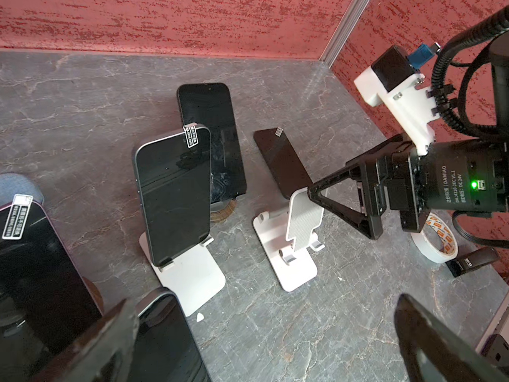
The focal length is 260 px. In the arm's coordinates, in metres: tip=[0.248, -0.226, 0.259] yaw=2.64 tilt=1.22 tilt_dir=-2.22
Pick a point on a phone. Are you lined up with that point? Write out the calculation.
Phone: pixel (167, 341)
Going straight down, the gripper lands at: (197, 361)
Gap right in the picture ~ -0.025 m
Gap up in the picture ~ 0.006 m
Picture right, in the arm's axes = (cos(yaw), sin(yaw)) = (cos(2.64), sin(2.64)) = (-0.877, 0.481)
Picture up, in the arm's axes = (-sin(yaw), cos(yaw)) = (-0.481, -0.877)
Move = gap right * picture right + gap up * picture up = -0.025 * (-0.877, 0.481) + 0.006 * (-0.481, -0.877) = (0.019, -0.017) m
New position = tip + move = (0.248, -0.226) + (0.019, -0.017) = (0.267, -0.243) m
Distance to move = sqrt(0.019**2 + (-0.017)**2) = 0.025 m
Lined up (within 0.02 m)? 0.025 >= 0.02, so no
